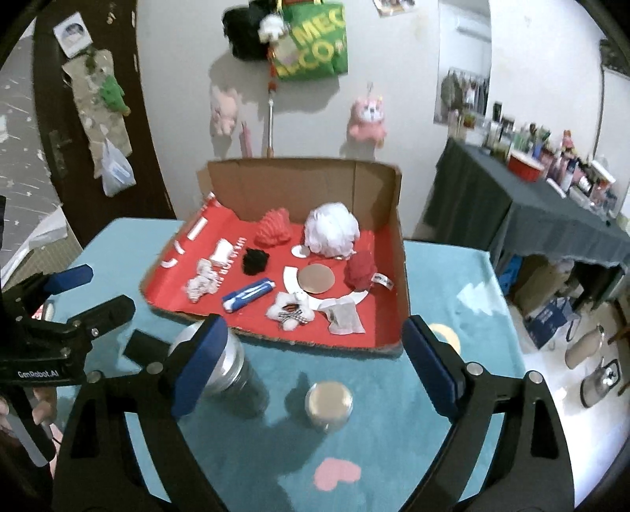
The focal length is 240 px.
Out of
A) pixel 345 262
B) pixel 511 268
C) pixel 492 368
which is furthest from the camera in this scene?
pixel 511 268

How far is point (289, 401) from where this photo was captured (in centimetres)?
23.4

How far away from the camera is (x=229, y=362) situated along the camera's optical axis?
148mm

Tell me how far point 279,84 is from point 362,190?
0.975 m

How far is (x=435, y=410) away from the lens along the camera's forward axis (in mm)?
207

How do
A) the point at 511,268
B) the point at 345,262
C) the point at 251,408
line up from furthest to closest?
the point at 511,268, the point at 345,262, the point at 251,408

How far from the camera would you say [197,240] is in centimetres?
40.4

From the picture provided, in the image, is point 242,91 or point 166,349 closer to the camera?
point 166,349

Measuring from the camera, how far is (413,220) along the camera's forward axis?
1378 mm

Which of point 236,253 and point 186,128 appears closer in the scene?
point 236,253

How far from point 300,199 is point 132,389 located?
41.2 cm

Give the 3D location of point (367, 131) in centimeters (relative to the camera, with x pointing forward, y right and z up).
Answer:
(101.7, 25.3, 55.6)

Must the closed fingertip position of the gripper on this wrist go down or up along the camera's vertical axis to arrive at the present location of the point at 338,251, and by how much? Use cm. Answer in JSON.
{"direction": "up", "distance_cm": 3.6}

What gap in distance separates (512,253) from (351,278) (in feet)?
2.168

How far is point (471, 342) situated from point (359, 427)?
191 millimetres

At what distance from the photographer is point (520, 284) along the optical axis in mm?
954

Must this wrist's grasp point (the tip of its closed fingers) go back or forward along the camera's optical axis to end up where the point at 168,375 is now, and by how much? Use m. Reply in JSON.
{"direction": "back", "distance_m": 0.068}

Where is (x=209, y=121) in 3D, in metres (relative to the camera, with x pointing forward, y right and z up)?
(1.187, -0.607, 0.758)

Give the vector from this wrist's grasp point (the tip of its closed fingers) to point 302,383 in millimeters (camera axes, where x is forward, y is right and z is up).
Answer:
(121, -13, -115)

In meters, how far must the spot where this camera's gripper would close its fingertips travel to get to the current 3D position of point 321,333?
0.180

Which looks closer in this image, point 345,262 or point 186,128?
point 345,262

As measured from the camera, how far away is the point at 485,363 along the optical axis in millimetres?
239

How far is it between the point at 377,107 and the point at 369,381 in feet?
3.595

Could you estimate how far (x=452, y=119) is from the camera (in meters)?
0.938

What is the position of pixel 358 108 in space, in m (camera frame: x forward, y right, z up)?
(0.973, 0.210, 0.657)

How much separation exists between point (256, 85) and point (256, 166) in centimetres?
94.8

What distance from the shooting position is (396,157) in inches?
45.42
